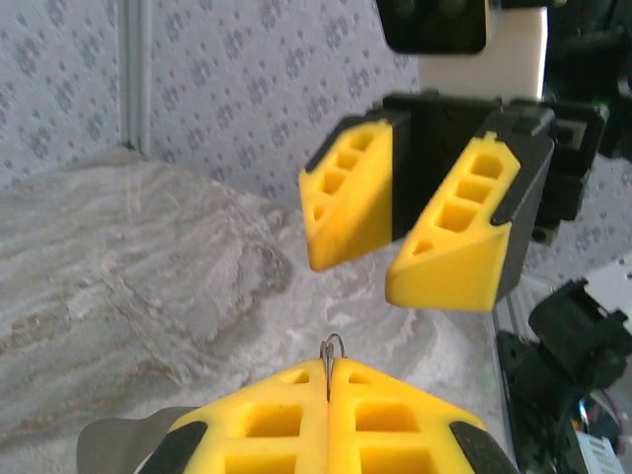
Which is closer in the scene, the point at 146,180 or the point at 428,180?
the point at 428,180

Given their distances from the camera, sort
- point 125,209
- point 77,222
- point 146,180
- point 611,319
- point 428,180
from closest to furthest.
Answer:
point 428,180
point 611,319
point 77,222
point 125,209
point 146,180

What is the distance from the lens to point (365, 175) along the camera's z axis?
0.483 ft

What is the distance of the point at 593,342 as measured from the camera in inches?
14.19

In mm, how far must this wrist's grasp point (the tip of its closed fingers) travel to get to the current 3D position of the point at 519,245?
81

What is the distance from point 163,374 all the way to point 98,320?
9.9cm

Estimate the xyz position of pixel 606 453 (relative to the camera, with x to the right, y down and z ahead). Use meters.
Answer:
(0.312, 0.236, 0.419)

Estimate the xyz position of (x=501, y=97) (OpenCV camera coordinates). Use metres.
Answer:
(0.074, -0.057, 0.158)

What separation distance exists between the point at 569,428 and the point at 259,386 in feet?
1.627

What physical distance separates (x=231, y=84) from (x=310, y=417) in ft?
2.428

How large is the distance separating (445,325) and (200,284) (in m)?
0.333

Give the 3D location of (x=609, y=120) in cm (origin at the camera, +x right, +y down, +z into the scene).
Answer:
(15.8, -6.4, 20.9)

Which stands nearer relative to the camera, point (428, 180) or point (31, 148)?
point (428, 180)

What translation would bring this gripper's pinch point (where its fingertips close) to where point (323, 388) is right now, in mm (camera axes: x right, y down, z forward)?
(-1, -6, -18)

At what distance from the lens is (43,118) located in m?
0.607

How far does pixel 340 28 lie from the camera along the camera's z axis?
2.049ft

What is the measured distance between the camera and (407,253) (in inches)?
4.65

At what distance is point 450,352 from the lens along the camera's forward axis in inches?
19.36

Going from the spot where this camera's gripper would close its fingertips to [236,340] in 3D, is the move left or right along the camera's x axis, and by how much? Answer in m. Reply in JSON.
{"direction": "left", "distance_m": 0.094}

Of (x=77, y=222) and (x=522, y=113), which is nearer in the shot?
(x=522, y=113)

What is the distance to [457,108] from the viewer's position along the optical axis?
15.5 centimetres

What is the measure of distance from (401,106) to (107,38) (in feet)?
2.336

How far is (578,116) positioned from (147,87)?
794 millimetres

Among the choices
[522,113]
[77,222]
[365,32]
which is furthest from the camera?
[365,32]

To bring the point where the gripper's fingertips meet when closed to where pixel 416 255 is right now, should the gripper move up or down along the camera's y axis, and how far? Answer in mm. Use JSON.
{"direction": "up", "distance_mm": 30}

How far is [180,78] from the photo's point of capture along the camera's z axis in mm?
734

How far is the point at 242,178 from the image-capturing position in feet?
2.619
